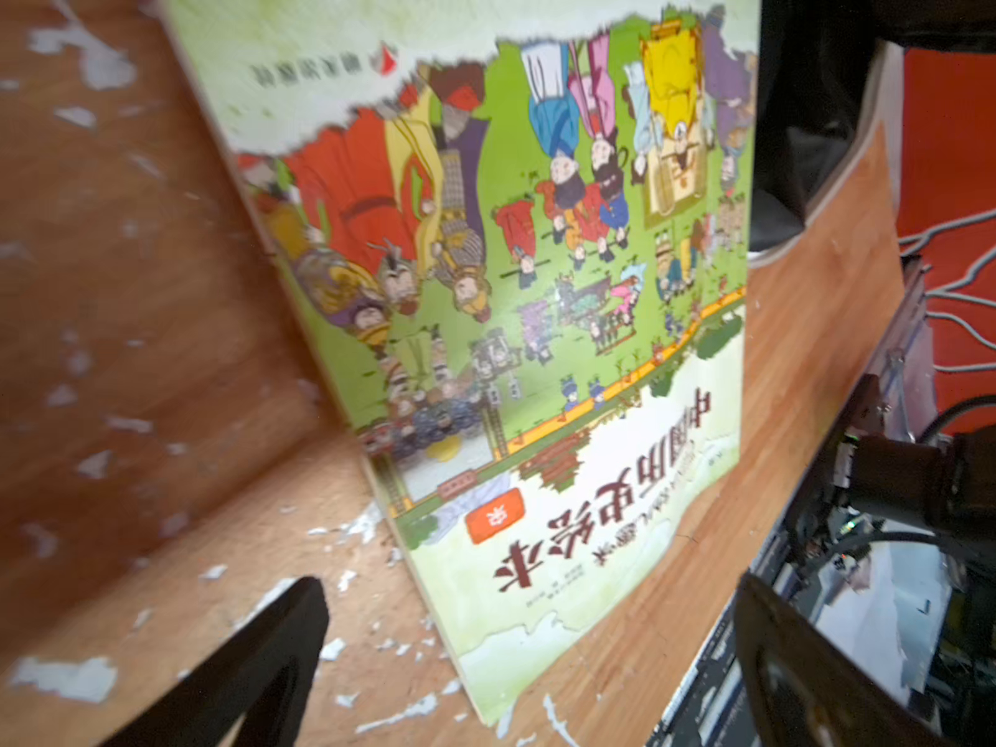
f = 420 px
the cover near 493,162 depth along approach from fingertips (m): 0.067
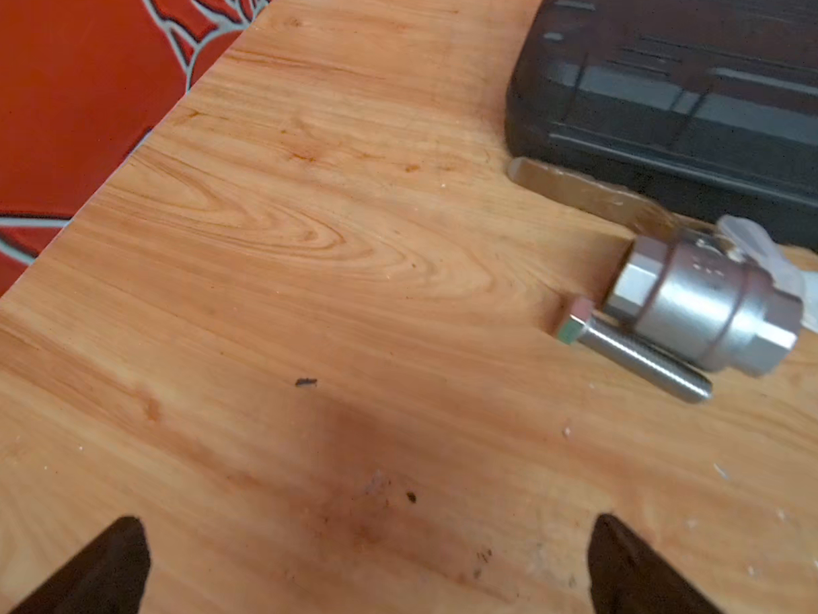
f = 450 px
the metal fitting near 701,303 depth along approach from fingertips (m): 0.098
